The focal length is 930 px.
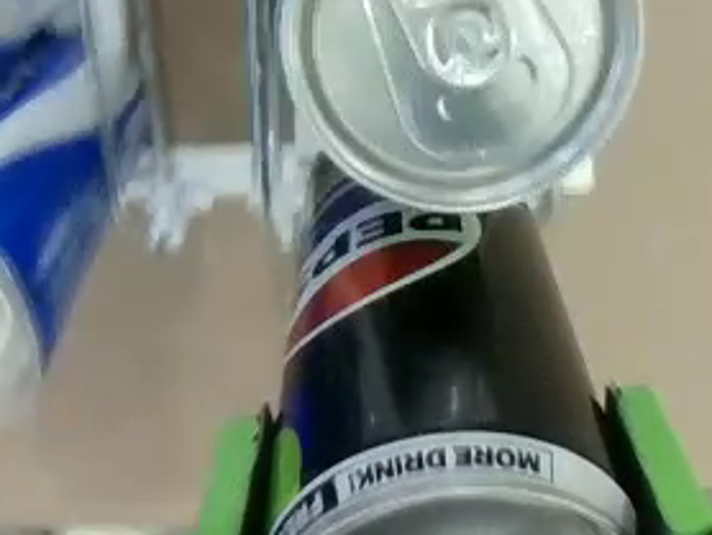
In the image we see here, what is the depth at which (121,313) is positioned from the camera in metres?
0.327

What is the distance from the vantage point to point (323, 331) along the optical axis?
14.7 centimetres

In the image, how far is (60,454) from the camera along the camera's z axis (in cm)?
36.1

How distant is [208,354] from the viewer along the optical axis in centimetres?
33.7

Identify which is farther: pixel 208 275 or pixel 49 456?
pixel 49 456

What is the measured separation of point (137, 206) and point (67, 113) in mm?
94

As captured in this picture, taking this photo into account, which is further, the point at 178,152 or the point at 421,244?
the point at 178,152

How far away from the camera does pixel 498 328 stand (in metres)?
0.135

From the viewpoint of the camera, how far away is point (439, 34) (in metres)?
0.137

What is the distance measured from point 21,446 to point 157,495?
0.193ft

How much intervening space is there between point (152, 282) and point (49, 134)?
124mm

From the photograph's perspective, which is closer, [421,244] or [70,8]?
[421,244]

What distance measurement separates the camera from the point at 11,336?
0.547 feet

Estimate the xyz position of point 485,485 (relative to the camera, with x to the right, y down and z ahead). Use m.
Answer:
(0.015, 0.025, 0.105)

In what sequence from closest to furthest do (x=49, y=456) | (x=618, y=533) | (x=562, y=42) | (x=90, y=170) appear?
(x=618, y=533) → (x=562, y=42) → (x=90, y=170) → (x=49, y=456)

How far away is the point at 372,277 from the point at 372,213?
22mm

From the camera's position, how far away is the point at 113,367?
1.114ft

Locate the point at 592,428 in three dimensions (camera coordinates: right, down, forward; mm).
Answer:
(32, 23, 124)

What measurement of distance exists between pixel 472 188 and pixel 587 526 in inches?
2.38

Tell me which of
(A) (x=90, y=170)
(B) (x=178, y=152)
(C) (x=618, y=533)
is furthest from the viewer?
(B) (x=178, y=152)

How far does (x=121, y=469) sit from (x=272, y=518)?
26.2 centimetres

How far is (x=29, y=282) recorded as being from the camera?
0.167 metres

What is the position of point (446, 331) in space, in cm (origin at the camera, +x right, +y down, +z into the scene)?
(1.3, 0.9, 13.4)
